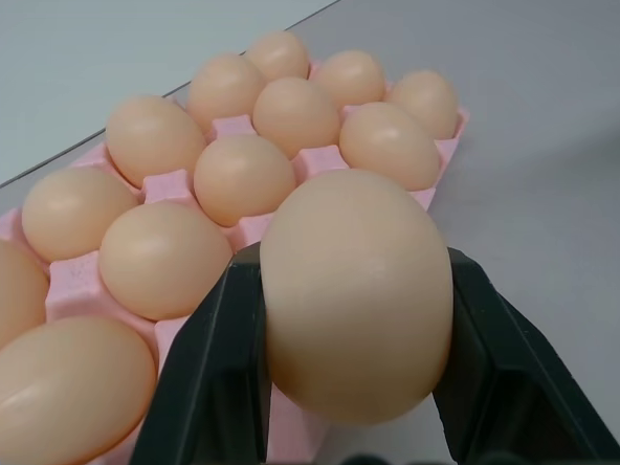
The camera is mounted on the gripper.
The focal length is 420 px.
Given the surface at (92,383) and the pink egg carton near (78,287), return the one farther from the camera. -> The pink egg carton near (78,287)
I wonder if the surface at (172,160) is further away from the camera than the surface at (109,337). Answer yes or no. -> Yes
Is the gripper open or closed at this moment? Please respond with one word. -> Closed
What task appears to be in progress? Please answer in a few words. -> Handling eggs at a tray
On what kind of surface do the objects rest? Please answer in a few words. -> A plain grey surface
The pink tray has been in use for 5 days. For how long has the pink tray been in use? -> The pink tray has been in use for 5 days.
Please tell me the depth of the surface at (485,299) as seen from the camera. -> 7.1 cm
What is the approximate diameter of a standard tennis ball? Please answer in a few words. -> About 6.7 centimetres
